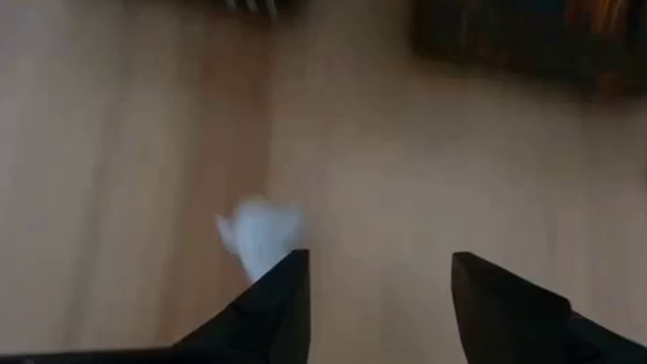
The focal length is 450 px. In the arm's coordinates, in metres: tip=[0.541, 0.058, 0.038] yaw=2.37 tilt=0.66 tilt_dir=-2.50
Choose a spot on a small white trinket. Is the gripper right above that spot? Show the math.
Small white trinket: at (258, 232)
Where the gripper would land: (381, 288)
Offset right in the picture ≈ -0.038 m
Offset up in the picture ≈ 0.016 m
Picture right, in the arm's axes = (cos(yaw), sin(yaw)) = (cos(2.37), sin(2.37)) = (-0.717, 0.697)
Picture up, in the arm's axes = (-sin(yaw), cos(yaw)) = (-0.697, -0.717)
Move = offset right × picture right + offset up × picture up = -0.038 × (-0.717, 0.697) + 0.016 × (-0.697, -0.717) = (0.016, -0.038) m
Target = tip + move = (0.541, 0.058) + (0.016, -0.038) = (0.557, 0.020) m
Distance to move = √(0.016² + (-0.038)²) = 0.041 m
Lined up (within 0.02 m)? 0.041 ≥ 0.02, so no
